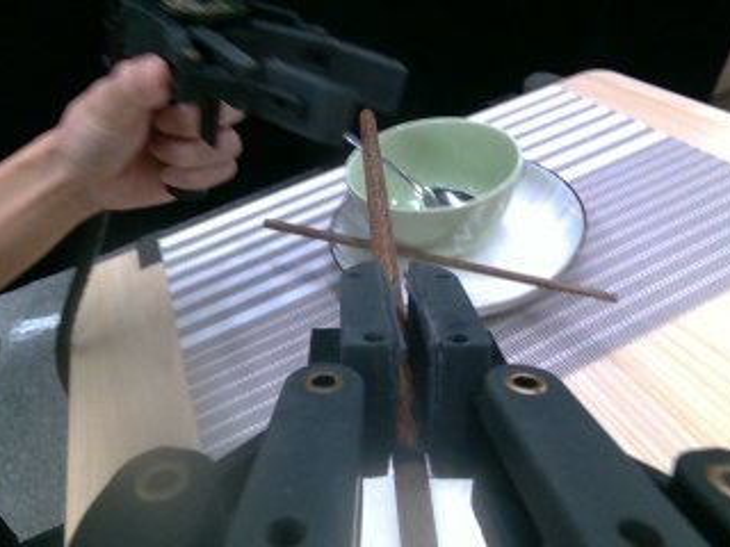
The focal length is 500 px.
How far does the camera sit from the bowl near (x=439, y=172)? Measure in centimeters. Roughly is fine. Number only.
39
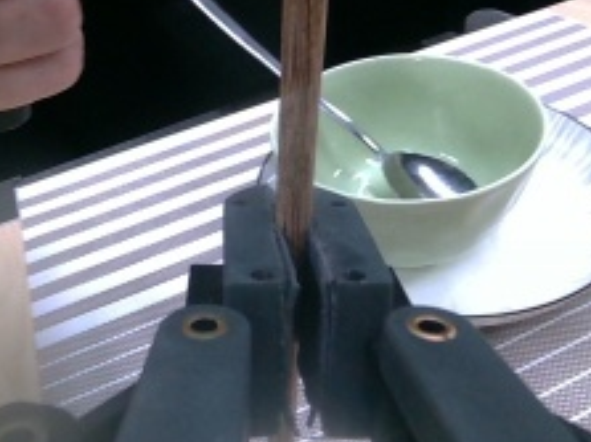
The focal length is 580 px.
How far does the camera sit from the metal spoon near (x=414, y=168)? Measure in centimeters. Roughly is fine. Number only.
29
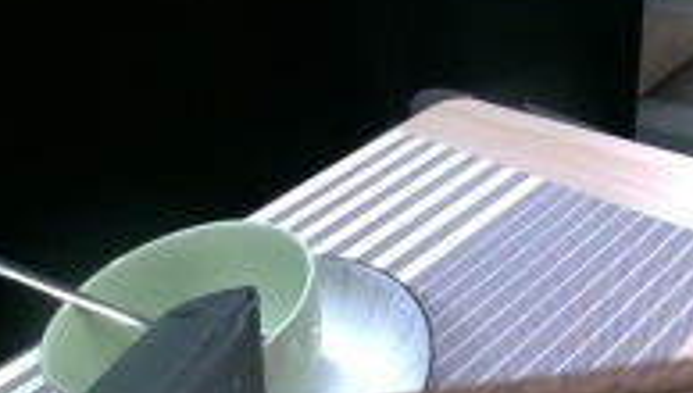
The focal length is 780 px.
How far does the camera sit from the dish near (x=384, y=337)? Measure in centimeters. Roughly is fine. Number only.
38
